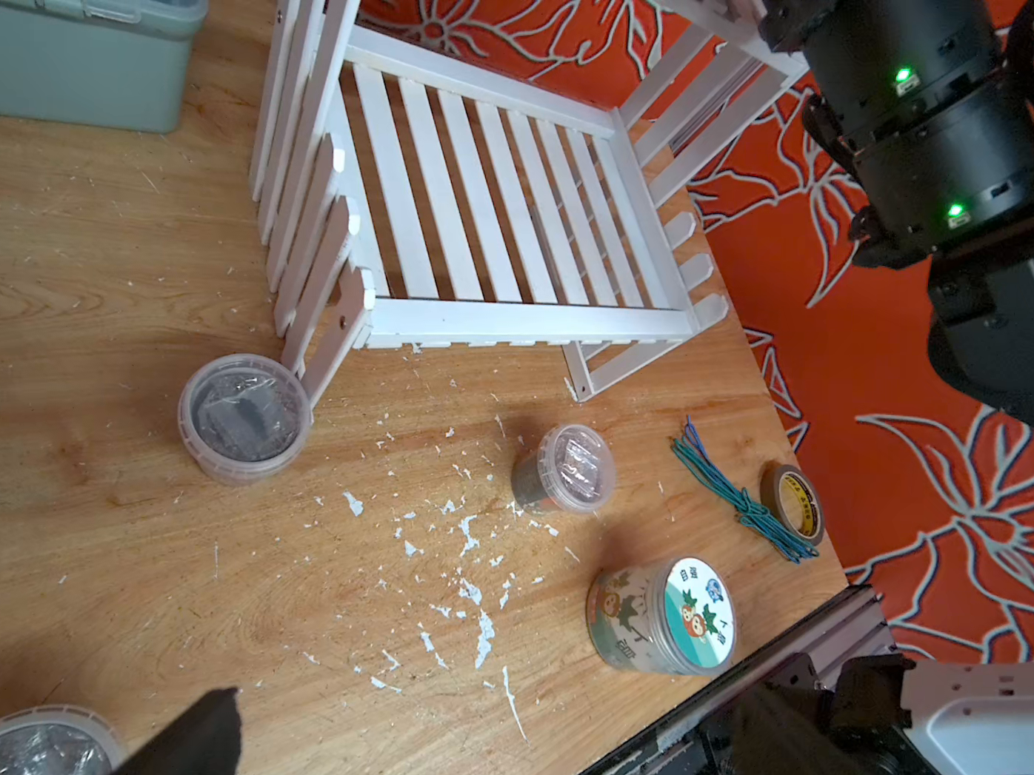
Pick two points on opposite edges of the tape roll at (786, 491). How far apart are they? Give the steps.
Physical span ≈ 10.9 cm
Edge pixels: (765, 471), (824, 530)
Span in pixels = √((824 − 765)² + (530 − 471)²) = 83 px
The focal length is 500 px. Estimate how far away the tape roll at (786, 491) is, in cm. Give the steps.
Depth = focal length × physical span ÷ span in pixels = 500 × 10.9 ÷ 83 = 65.7 cm
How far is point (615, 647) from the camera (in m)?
0.41
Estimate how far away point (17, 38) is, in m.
0.28
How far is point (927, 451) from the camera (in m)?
0.63
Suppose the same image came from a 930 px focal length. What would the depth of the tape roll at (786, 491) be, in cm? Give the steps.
Depth = focal length × physical span ÷ span in pixels = 930 × 10.9 ÷ 83 = 122.1 cm
